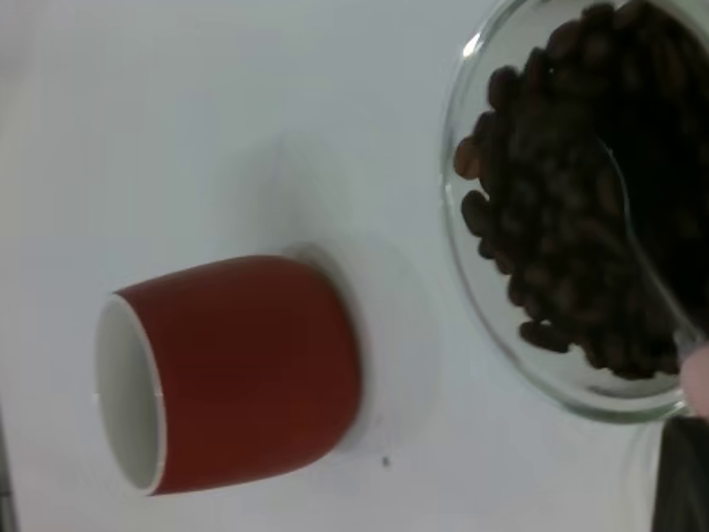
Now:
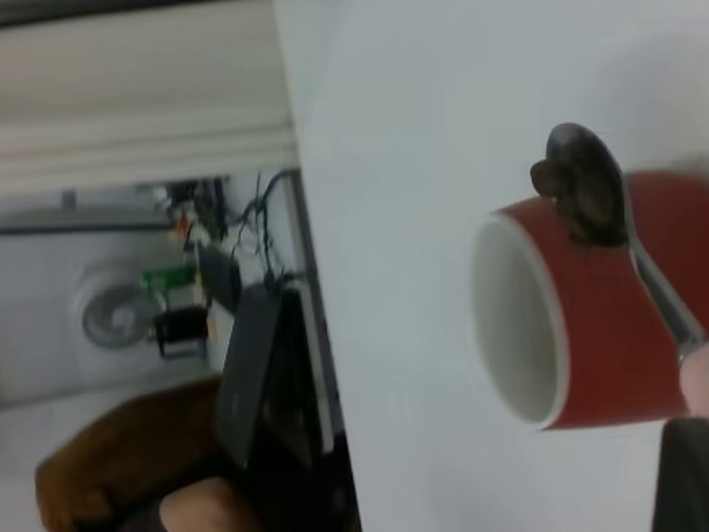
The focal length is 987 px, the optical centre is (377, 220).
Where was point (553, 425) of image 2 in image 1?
[159, 489]
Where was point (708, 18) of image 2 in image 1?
[307, 127]
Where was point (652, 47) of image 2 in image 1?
[269, 149]
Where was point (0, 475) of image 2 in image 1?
out of view
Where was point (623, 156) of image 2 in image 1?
[251, 244]
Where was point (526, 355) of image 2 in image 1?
[144, 428]
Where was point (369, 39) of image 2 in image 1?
[41, 125]
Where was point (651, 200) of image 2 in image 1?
[253, 283]
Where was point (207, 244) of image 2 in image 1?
out of view
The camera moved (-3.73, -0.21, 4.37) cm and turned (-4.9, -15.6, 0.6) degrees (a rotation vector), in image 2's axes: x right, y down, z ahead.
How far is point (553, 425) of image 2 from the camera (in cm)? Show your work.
In image 1: (159, 489)
Lens distortion: small
Corrected for the turn = (159, 489) rotated by (4.9, 15.6, -0.6) degrees = (435, 396)
Disparity in x = 435 − 553 = -118 px
Pixels from centre = 435 − 377 = 58 px
Depth = (focal length × move right − pixels from centre × move ahead) ÷ disparity = (987 × (-3.73) − 58 × 4.37) ÷ (-118) = (-3681.51 − 253.46) ÷ (-118) = -3934.97 ÷ (-118) = 33.3 cm
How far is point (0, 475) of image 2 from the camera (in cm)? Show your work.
In image 1: out of view, so can't triangulate
Depth by eye ≈ 293.2 cm
